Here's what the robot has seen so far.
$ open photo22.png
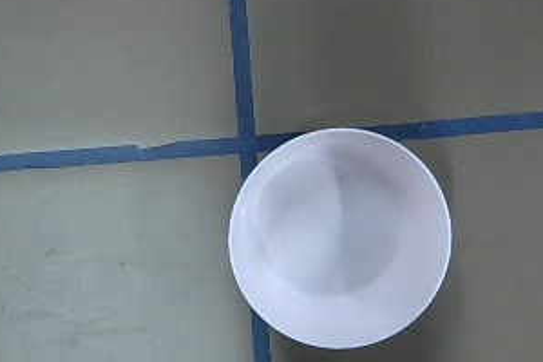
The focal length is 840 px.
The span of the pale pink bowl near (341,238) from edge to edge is 12.1 cm.
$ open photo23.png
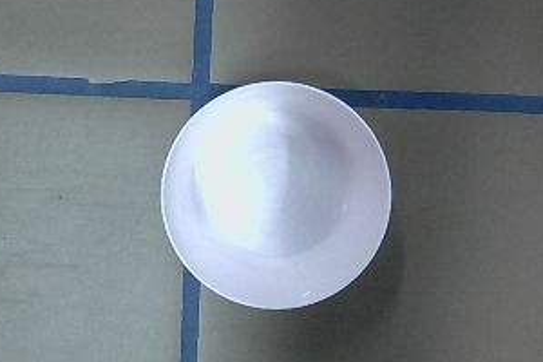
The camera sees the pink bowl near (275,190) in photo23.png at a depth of 47.1 cm.
